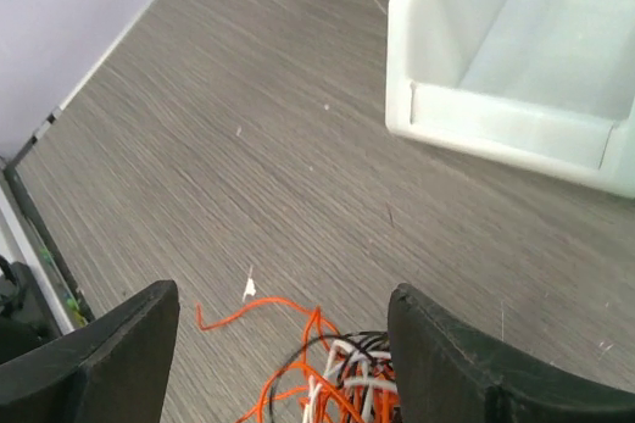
Estimate how much forward motion is left before the fingertips draw level with the white bin at [545, 17]. Give it in centimetres. -> ~19.2 cm
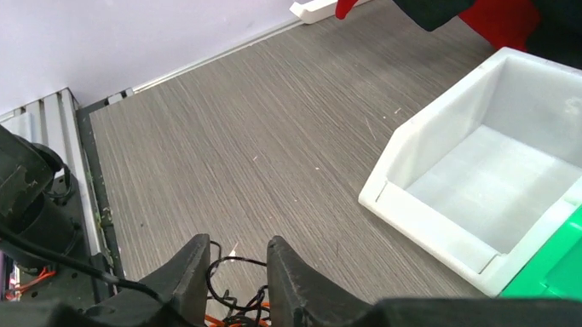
Estimate how much forward motion is left before the fingertips draw level with the white bin at [492, 164]. Give it in centimetres. -> ~15.8 cm
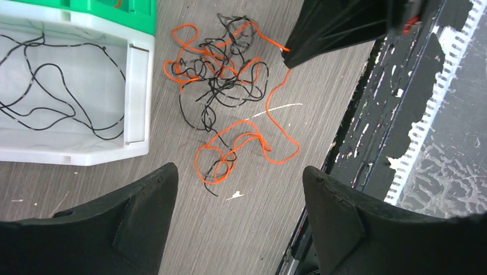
Estimate how much forward motion is left before the fingertips draw level with the white bin at [66, 144]. Give it in centimetres. -> ~5.5 cm
